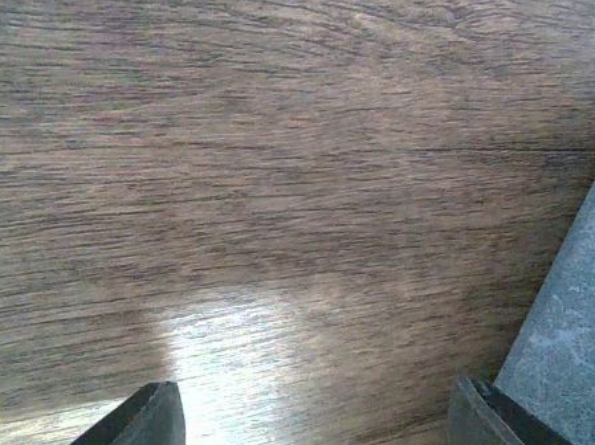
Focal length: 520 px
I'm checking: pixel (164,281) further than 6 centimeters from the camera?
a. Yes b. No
a
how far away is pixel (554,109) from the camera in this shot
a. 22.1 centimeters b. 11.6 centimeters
b
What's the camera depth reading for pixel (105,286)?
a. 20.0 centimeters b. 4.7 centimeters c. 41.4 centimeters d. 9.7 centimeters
d
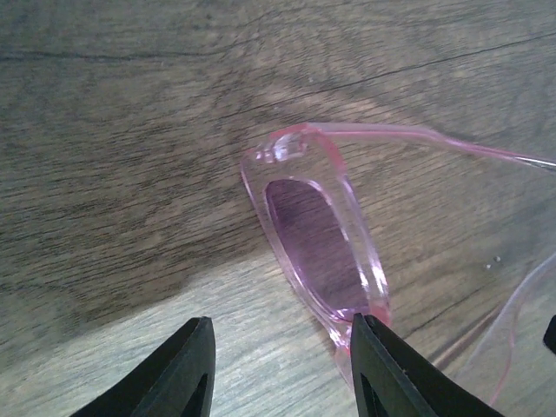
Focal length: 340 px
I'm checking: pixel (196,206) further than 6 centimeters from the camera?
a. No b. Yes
b
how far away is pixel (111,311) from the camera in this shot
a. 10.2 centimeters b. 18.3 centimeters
a
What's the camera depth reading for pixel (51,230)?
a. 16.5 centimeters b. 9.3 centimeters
b
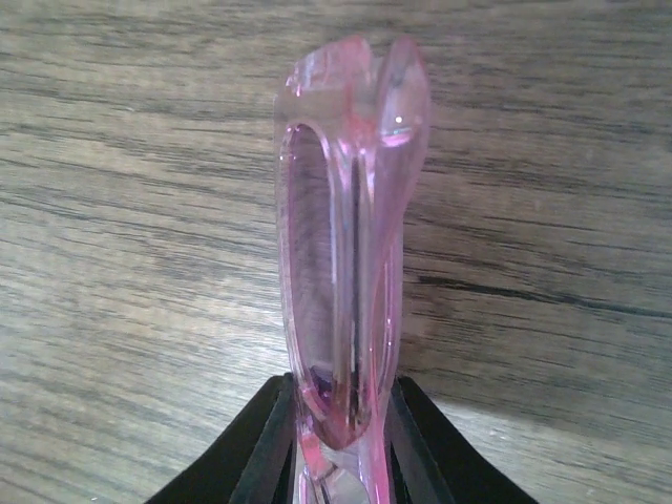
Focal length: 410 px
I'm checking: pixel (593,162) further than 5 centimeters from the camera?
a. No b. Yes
b
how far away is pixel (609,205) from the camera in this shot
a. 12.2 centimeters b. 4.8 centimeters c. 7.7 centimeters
c
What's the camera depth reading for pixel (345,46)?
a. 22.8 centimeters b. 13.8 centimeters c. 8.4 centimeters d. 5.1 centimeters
c
